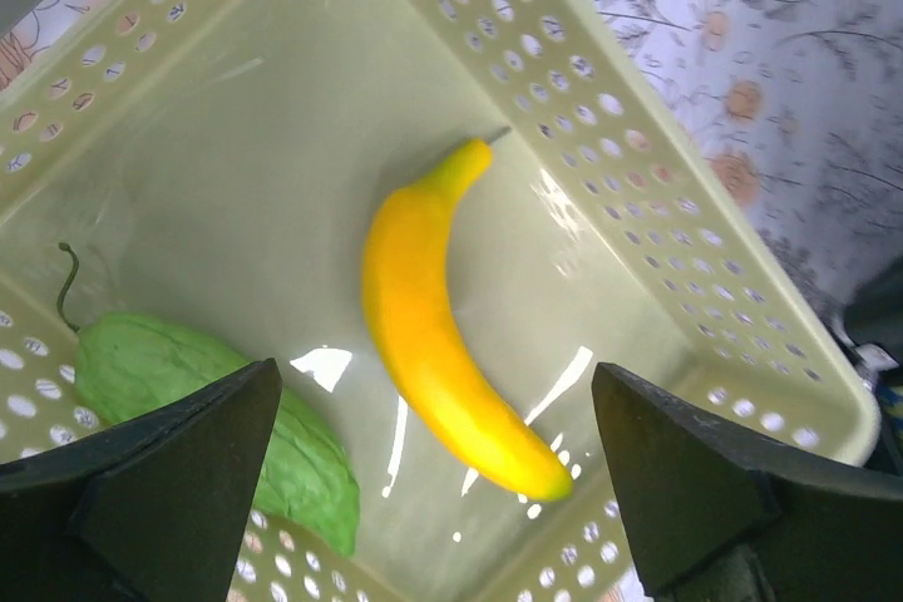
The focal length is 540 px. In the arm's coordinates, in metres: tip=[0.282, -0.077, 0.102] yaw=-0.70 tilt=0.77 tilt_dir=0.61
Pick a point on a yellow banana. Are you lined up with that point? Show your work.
Yellow banana: at (448, 394)
Spot straight below the gripper: (400, 336)
Offset right in the image ~ 0.018 m
Offset up in the image ~ -0.023 m
Image right, in the arm's axes = (cos(yaw), sin(yaw)) = (cos(-0.70), sin(-0.70)) = (0.765, -0.644)
Image up, in the arm's axes = (-sin(yaw), cos(yaw)) = (0.644, 0.765)
Move = offset right * image right + offset up * image up = 0.018 * (0.765, -0.644) + (-0.023) * (0.644, 0.765) = (-0.001, -0.029) m
Target = tip + move = (0.282, -0.077) + (-0.001, -0.029) = (0.281, -0.106) m
Distance to move = sqrt((-0.001)**2 + (-0.029)**2) = 0.029 m
Lined up (within 0.02 m)? 0.029 >= 0.02, so no
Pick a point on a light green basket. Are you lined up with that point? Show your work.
Light green basket: at (207, 151)
Spot straight below the gripper: (400, 336)
Offset right in the image ~ -0.070 m
Offset up in the image ~ 0.071 m
Image right, in the arm's axes = (cos(yaw), sin(yaw)) = (cos(-0.70), sin(-0.70)) = (0.765, -0.644)
Image up, in the arm's axes = (-sin(yaw), cos(yaw)) = (0.644, 0.765)
Move = offset right * image right + offset up * image up = -0.070 * (0.765, -0.644) + 0.071 * (0.644, 0.765) = (-0.008, 0.099) m
Target = tip + move = (0.282, -0.077) + (-0.008, 0.099) = (0.274, 0.022) m
Distance to move = sqrt((-0.008)**2 + 0.099**2) = 0.099 m
Lined up (within 0.02 m)? 0.099 >= 0.02, so no
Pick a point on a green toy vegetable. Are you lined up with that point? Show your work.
Green toy vegetable: at (148, 360)
Spot straight below the gripper: (400, 336)
Offset right in the image ~ -0.086 m
Offset up in the image ~ -0.003 m
Image right, in the arm's axes = (cos(yaw), sin(yaw)) = (cos(-0.70), sin(-0.70)) = (0.765, -0.644)
Image up, in the arm's axes = (-sin(yaw), cos(yaw)) = (0.644, 0.765)
Move = offset right * image right + offset up * image up = -0.086 * (0.765, -0.644) + (-0.003) * (0.644, 0.765) = (-0.068, 0.053) m
Target = tip + move = (0.282, -0.077) + (-0.068, 0.053) = (0.214, -0.024) m
Distance to move = sqrt((-0.068)**2 + 0.053**2) = 0.086 m
Lined up (within 0.02 m)? 0.086 >= 0.02, so no
